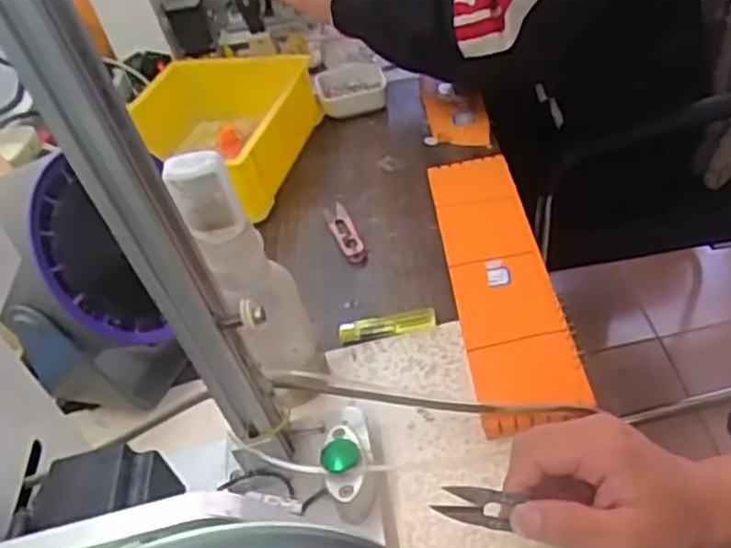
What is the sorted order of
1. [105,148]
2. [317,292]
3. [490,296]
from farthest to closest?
[317,292] → [490,296] → [105,148]

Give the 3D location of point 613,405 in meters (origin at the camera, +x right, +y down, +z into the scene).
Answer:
(0.455, 0.239, 1.234)

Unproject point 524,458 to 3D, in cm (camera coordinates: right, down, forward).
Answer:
(8.8, 10.2, 37.9)

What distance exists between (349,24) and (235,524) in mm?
673

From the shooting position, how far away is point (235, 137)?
84.7 cm

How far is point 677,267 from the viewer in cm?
151.3

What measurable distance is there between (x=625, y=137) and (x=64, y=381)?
66.4cm

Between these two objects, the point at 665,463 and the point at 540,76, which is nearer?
the point at 665,463

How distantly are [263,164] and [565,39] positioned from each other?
0.349 m

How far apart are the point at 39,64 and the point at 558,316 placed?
1.214 ft

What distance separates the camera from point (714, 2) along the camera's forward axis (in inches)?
34.59

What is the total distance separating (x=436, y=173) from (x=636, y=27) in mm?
335

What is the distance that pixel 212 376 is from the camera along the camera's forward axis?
42.2 cm

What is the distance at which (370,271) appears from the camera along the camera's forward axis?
0.664 m

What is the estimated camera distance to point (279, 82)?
0.859m

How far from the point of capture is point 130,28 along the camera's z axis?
3.051 feet

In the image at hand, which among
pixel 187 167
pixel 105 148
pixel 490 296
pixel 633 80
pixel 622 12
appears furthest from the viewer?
pixel 633 80

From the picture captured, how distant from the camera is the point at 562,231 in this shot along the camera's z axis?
100.9 cm

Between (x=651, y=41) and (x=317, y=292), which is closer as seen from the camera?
(x=317, y=292)

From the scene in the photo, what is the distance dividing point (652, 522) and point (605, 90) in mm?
677

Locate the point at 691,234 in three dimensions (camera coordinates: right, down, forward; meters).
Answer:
(0.494, -0.063, 1.014)

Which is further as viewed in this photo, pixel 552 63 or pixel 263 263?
pixel 552 63

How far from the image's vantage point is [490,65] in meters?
0.757
